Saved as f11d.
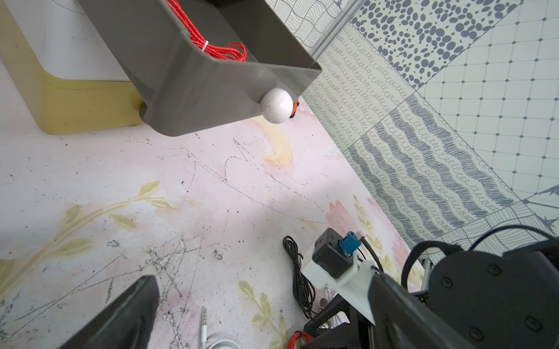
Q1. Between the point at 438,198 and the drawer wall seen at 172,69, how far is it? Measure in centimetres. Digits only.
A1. 78.7

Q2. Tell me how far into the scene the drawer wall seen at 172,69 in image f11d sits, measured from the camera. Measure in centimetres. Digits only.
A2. 10.8

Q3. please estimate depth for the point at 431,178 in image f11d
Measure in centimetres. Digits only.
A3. 69.8

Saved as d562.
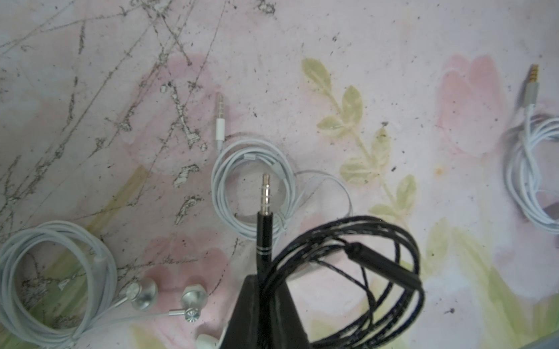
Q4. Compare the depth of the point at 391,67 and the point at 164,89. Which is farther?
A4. point at 391,67

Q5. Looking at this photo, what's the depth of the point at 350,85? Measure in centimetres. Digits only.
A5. 14.8

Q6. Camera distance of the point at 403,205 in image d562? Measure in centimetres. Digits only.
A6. 15.9

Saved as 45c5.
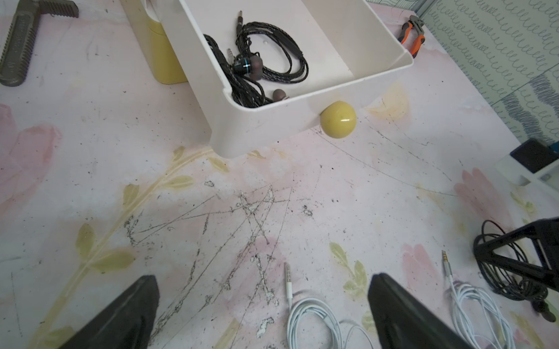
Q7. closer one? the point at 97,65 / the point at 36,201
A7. point at 36,201

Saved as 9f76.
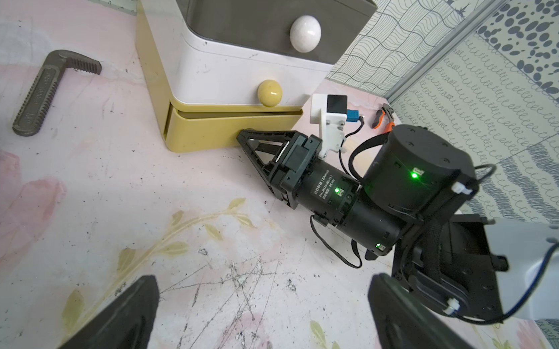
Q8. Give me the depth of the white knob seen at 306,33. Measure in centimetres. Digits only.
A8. 19.6

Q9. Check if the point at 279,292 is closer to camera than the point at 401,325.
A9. No.

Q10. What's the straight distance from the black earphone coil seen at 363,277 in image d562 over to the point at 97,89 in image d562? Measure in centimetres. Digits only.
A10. 20.0

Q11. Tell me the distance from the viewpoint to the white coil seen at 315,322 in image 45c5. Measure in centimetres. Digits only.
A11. 21.5

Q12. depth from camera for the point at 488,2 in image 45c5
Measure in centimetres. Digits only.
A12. 58.1

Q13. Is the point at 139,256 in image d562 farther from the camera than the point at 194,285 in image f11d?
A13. No.

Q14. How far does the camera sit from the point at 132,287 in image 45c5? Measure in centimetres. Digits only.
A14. 8.2

